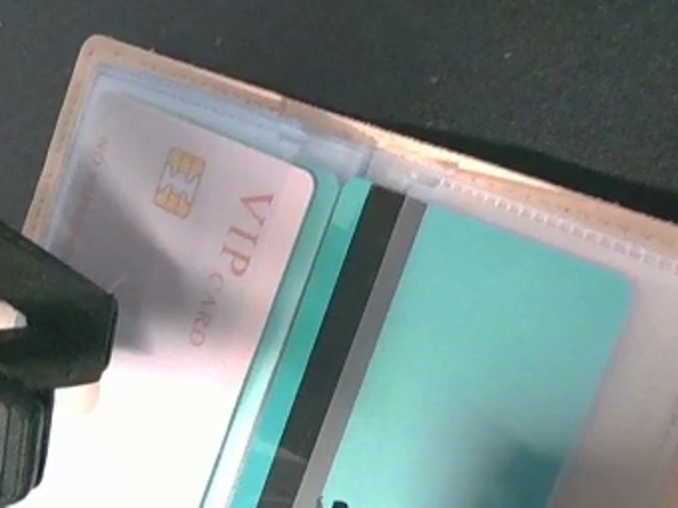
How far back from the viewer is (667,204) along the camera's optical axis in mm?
111

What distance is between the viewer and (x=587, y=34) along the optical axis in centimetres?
12.0

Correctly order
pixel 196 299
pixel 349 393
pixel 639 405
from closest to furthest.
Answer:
pixel 639 405 < pixel 349 393 < pixel 196 299

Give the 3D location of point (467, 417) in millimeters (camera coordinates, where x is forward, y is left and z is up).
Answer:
(106, -18, -23)

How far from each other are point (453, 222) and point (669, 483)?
46 millimetres

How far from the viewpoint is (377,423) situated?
0.117 meters

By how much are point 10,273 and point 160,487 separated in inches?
1.84

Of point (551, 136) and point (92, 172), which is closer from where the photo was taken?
point (551, 136)

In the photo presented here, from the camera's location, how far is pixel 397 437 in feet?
0.373

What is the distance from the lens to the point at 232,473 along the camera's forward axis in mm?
135

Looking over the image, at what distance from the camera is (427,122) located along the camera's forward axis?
13.4 centimetres

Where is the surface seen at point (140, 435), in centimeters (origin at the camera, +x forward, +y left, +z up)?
(14.9, 3.7, -3.5)

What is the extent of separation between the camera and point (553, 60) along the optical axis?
0.123m

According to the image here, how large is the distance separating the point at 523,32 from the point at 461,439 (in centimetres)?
6.6

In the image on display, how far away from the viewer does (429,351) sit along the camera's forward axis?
4.43 inches

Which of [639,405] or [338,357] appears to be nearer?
[639,405]

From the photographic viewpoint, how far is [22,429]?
9.7 centimetres

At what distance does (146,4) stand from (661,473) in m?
0.143

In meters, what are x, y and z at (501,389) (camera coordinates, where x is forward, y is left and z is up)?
(0.104, -0.022, -0.018)

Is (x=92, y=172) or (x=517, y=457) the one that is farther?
(x=92, y=172)

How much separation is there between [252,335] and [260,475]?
0.024 metres

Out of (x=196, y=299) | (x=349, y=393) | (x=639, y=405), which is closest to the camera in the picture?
(x=639, y=405)

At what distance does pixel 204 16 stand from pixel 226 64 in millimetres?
13
